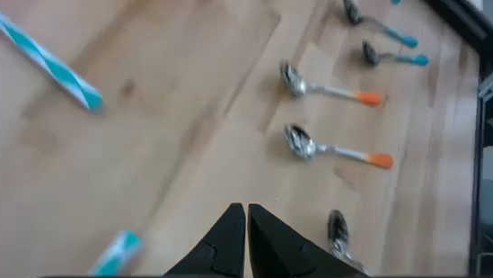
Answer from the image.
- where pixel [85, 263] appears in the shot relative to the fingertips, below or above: below
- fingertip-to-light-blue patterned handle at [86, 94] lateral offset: 111 mm left
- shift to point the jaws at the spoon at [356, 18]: 174 mm right; 108 mm up
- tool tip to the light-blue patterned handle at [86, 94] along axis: 126 mm
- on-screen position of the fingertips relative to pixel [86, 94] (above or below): below
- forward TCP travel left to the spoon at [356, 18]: 341 mm
